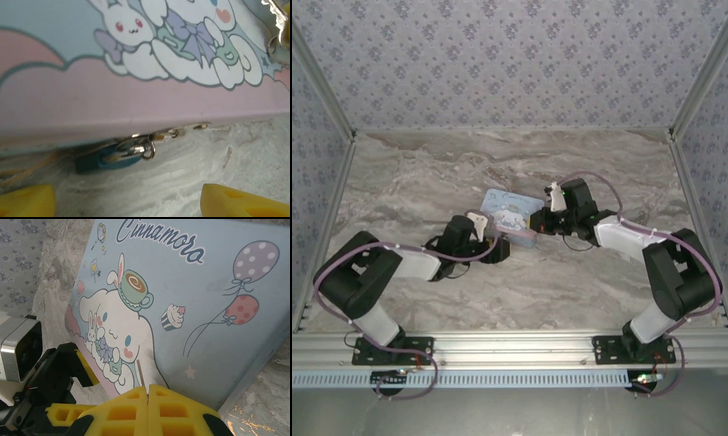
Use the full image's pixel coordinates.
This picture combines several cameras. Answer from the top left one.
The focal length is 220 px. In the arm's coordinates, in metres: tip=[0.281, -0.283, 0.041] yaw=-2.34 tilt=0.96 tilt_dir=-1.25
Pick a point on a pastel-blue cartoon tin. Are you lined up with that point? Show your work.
Pastel-blue cartoon tin: pixel (110, 64)
Going straight down, the gripper lands at: (99, 196)
Offset right in the image ~ -0.037 m (measured in the arm's xy plane; from this camera angle, the point appears right of the landing spot)
Offset up in the image ~ 0.024 m
Image right, in the arm's axes = (cos(yaw), sin(yaw)) = (cos(-2.34), sin(-2.34)) = (-0.696, -0.718)
Image up, in the arm's axes = (-sin(yaw), cos(yaw)) = (0.718, -0.696)
Move = offset right * image right + offset up * image up = -0.037 * (-0.696, -0.718) + 0.024 * (0.718, -0.696) = (0.043, 0.010) m
New position = tip + move = (0.281, -0.283) + (0.043, 0.010) = (0.324, -0.273) m
Length of the move = sqrt(0.043**2 + 0.010**2) = 0.044 m
Lined up (within 0.02 m)? 0.044 >= 0.02, so no
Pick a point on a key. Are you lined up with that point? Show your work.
Key: pixel (274, 8)
Going straight down, the gripper lands at: (99, 196)
Offset right in the image ~ 0.035 m
Offset up in the image ~ 0.074 m
Image right, in the arm's axes = (cos(yaw), sin(yaw)) = (cos(-2.34), sin(-2.34)) = (-0.696, -0.718)
Image up, in the arm's axes = (-sin(yaw), cos(yaw)) = (0.718, -0.696)
Move = offset right * image right + offset up * image up = 0.035 * (-0.696, -0.718) + 0.074 * (0.718, -0.696) = (0.029, -0.077) m
New position = tip + move = (0.281, -0.283) + (0.029, -0.077) = (0.310, -0.360) m
Length of the move = sqrt(0.029**2 + (-0.077)**2) = 0.082 m
Lined up (within 0.02 m)? 0.082 >= 0.02, so no
